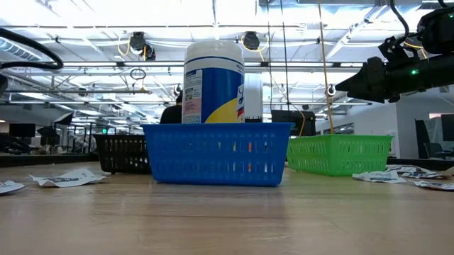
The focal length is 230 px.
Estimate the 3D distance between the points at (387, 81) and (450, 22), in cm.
13.9
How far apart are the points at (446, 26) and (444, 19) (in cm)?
1.4
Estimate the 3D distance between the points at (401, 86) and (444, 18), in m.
0.126
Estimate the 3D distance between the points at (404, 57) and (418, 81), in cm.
5.6
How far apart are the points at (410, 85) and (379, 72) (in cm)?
8.3
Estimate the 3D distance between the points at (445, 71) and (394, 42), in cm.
9.9
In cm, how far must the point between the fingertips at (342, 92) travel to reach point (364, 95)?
5.5
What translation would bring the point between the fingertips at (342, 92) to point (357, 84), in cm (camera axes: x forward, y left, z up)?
-6.8, 0.5, 0.6
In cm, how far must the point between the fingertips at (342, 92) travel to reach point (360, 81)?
7.2
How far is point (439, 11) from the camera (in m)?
0.411
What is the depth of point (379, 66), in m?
0.416
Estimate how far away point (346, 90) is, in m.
0.494
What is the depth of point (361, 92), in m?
0.464
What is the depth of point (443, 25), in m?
0.407
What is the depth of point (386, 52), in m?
0.453
